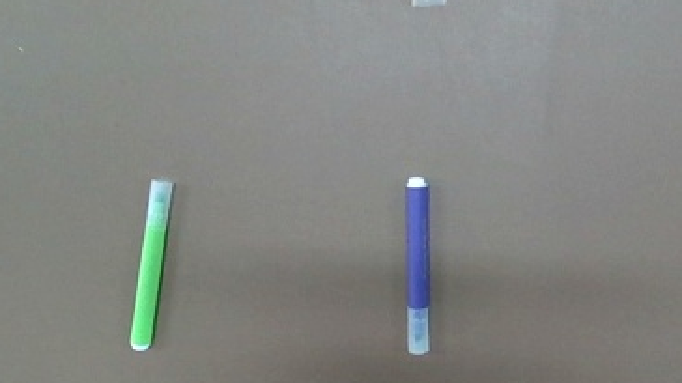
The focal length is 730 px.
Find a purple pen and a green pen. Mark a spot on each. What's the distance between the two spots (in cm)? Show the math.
Purple pen: at (417, 268), depth ≈ 53.6 cm
Green pen: at (154, 268), depth ≈ 54.6 cm
Gap across the image ≈ 19.9 cm
Depth gap = 54.6 - 53.6 = 1.0 cm
Distance = √(gap across the image² + depth gap²) = √(19.9² + 1.0²) = 19.9 cm
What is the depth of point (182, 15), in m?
0.526
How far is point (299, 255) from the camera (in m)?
0.547
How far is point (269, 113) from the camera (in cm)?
53.3
